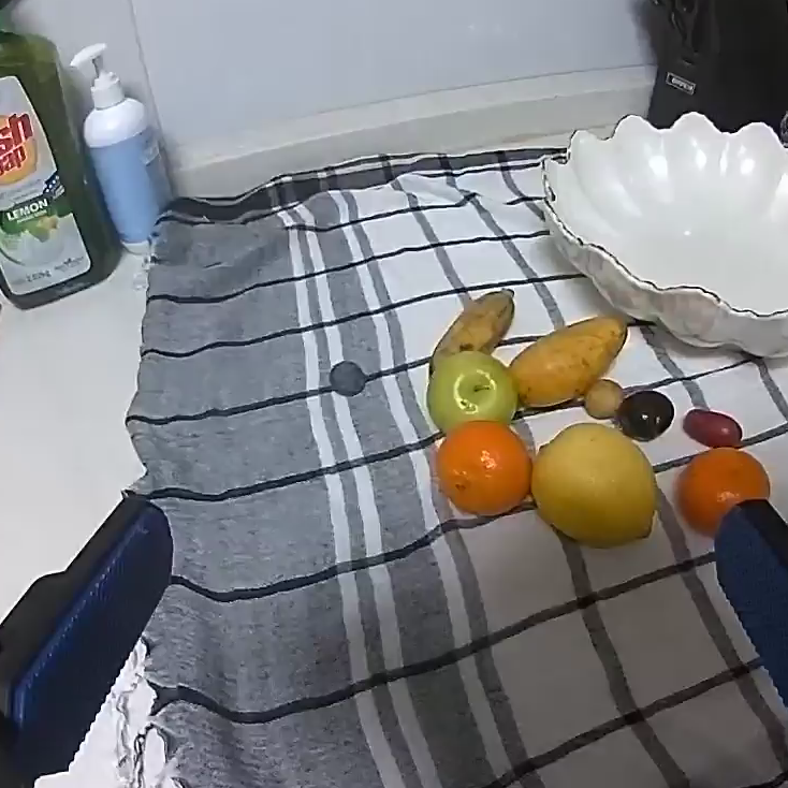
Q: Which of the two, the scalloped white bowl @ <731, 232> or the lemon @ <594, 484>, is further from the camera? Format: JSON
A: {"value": "scalloped white bowl"}
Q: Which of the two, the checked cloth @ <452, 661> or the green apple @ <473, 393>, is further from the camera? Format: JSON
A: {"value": "green apple"}
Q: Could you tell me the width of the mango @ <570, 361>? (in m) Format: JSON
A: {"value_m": 0.041}
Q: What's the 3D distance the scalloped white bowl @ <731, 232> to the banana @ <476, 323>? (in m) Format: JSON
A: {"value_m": 0.253}
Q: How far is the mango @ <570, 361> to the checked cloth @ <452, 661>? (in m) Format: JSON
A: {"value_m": 0.171}
